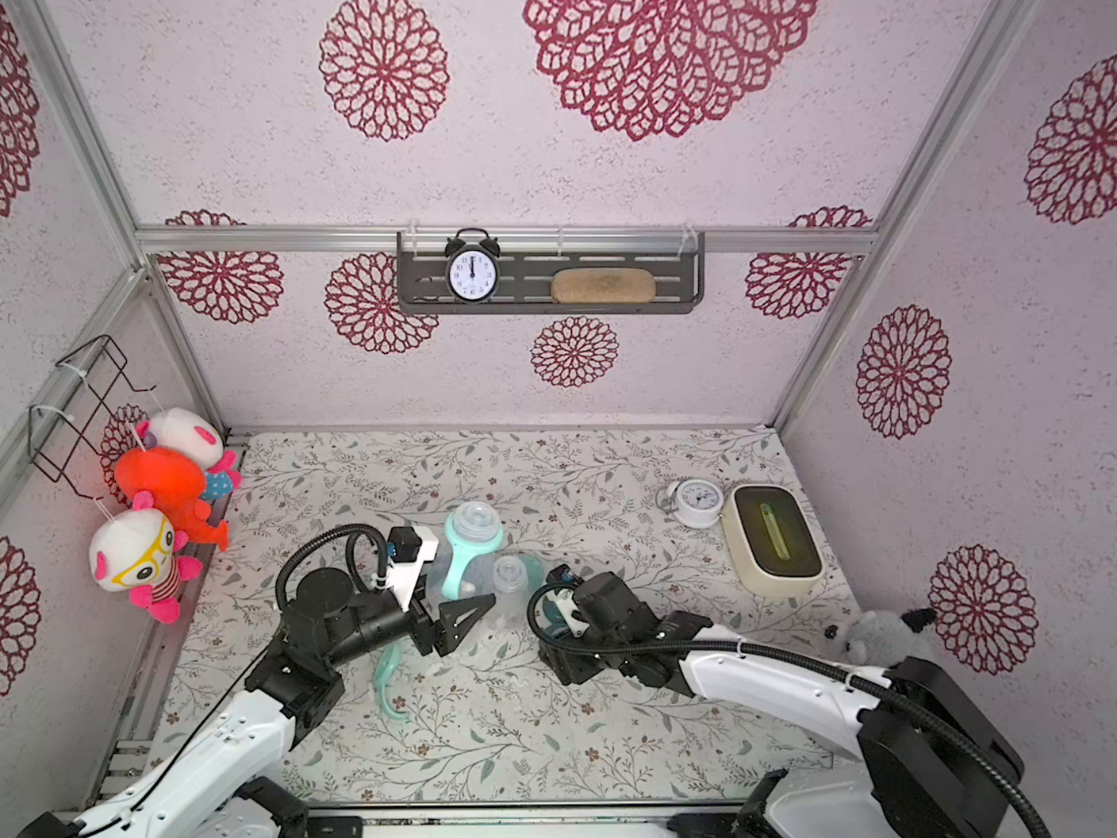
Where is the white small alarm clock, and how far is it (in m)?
(699, 501), 1.070 m
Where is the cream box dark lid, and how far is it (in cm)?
(772, 543), 98.7 cm
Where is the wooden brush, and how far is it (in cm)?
(569, 286), 92.2 cm
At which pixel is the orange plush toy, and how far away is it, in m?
(174, 482), 0.927 m
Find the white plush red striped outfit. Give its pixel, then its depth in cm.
(138, 547), 82.2 cm
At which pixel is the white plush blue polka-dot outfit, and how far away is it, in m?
(182, 431), 0.955 m
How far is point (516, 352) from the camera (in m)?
1.144
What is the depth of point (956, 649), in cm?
83.5
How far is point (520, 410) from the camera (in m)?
1.263
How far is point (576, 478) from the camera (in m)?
1.162
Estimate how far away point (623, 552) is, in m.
1.049
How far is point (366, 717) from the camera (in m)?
0.867
